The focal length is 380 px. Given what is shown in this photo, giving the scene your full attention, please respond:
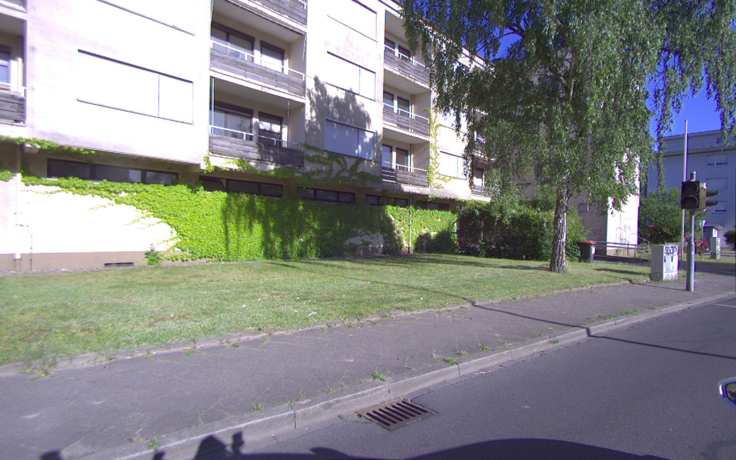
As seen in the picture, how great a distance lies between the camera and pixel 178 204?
13.2m

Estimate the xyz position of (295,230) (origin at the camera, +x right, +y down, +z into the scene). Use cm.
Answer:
(-333, -9, 1666)

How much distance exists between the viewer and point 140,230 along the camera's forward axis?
12494 millimetres

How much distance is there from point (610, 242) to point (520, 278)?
17.5 m

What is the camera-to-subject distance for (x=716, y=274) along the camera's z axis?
46.9 feet

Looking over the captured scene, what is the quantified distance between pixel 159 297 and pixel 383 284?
4.53m

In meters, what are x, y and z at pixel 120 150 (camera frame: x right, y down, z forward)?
(-7.25, -2.28, 10.92)

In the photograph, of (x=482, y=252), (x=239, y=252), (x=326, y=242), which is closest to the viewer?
(x=239, y=252)

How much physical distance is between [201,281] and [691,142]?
63.8m

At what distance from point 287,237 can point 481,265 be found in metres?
8.17

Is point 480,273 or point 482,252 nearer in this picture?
point 480,273

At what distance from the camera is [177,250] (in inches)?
524

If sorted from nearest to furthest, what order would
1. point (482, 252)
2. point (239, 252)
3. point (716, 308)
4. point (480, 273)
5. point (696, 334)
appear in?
1. point (696, 334)
2. point (716, 308)
3. point (480, 273)
4. point (239, 252)
5. point (482, 252)

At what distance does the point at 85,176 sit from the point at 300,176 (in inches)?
275

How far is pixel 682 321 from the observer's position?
6.84 meters

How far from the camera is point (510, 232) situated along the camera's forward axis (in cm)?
1869

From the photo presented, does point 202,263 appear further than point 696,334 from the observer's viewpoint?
Yes

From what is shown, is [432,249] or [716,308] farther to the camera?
[432,249]

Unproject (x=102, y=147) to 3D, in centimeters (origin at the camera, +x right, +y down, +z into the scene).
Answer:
(-756, -232, 1063)

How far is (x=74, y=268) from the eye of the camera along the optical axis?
36.3 ft

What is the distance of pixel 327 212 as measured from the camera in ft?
58.5

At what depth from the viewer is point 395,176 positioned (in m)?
19.5

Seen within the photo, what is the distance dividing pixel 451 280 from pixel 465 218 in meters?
11.8
